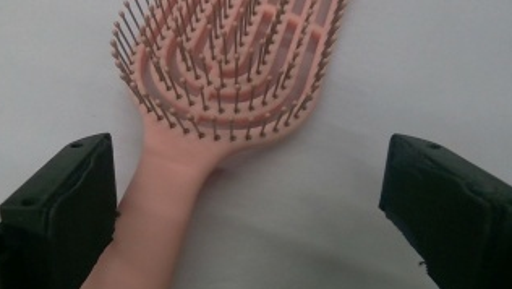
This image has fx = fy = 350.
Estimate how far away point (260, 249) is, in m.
0.121
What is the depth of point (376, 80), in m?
0.138
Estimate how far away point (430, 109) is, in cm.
13.4
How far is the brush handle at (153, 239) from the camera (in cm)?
9.3
